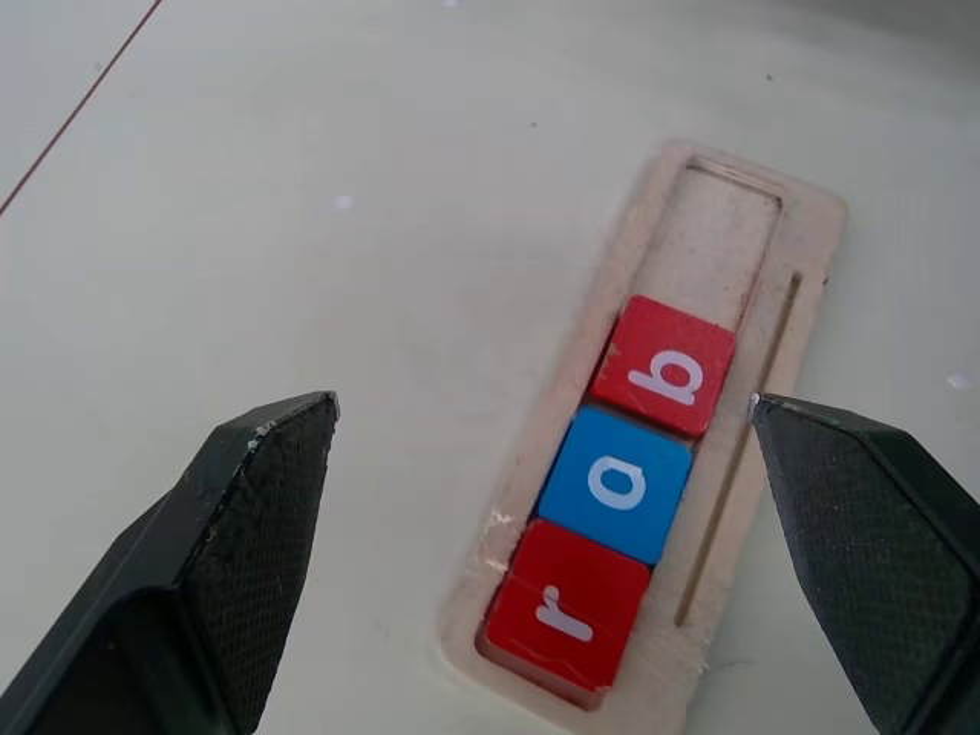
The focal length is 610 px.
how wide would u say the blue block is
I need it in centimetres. 3.1 cm
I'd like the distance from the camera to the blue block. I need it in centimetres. 14.7 cm
